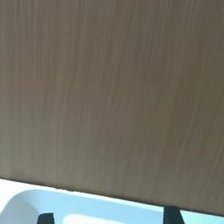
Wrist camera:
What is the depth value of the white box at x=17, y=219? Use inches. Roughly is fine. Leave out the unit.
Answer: 14
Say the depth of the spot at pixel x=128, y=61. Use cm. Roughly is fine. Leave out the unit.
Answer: 40
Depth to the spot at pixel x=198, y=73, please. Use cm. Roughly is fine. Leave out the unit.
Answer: 40
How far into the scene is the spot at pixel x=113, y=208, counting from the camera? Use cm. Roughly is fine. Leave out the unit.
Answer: 36
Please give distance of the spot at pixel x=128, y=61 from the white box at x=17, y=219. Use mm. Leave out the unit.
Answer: 225
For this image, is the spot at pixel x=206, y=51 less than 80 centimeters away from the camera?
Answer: Yep.
